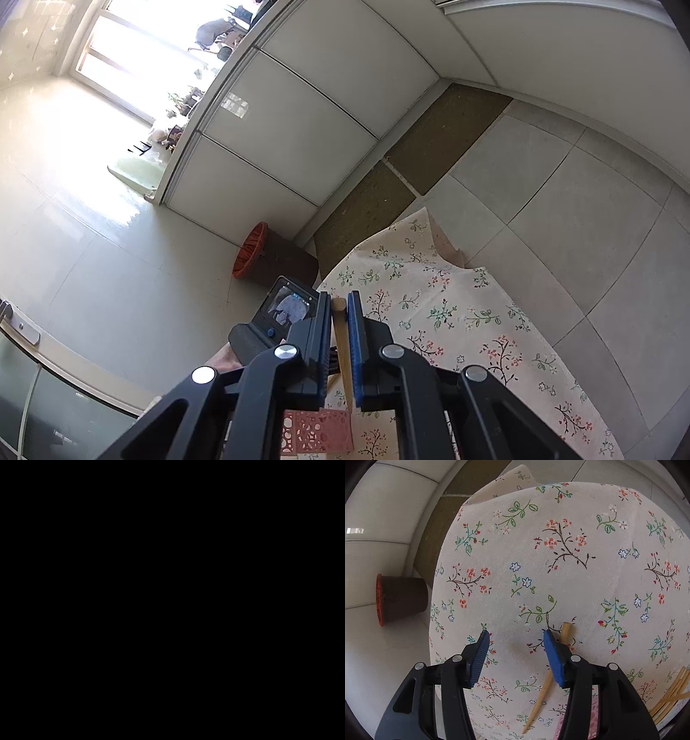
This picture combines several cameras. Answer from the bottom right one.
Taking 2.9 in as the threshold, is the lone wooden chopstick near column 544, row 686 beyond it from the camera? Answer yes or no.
yes

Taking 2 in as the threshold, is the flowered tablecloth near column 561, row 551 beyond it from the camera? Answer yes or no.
yes

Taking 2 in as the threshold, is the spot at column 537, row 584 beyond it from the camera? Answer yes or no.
yes

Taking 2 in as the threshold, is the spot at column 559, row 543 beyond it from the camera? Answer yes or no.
yes

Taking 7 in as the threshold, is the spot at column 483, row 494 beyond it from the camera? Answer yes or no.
no

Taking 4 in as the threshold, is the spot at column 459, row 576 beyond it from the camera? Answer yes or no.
yes

